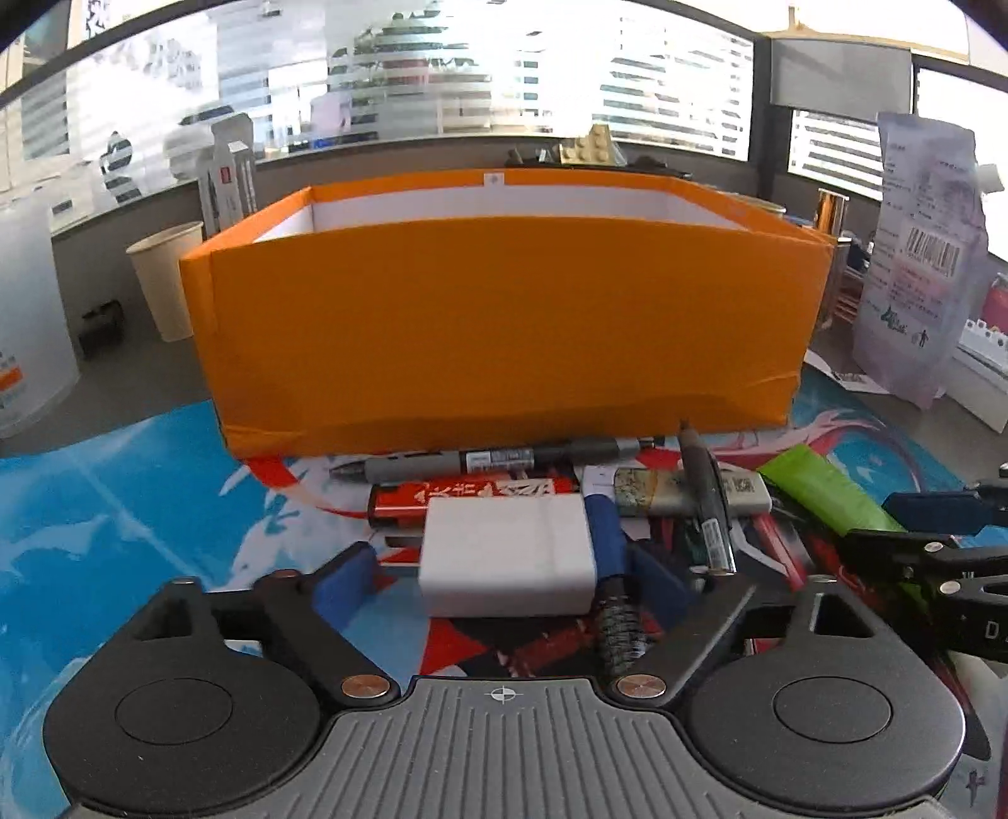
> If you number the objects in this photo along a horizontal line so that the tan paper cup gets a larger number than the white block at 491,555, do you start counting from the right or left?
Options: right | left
right
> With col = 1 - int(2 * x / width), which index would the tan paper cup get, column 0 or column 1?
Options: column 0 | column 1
column 1
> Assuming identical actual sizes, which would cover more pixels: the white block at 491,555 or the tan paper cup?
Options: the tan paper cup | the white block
the white block
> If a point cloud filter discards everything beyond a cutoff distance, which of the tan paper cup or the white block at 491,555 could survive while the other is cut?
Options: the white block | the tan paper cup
the white block
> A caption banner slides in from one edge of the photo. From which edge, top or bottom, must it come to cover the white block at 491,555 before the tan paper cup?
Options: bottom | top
bottom
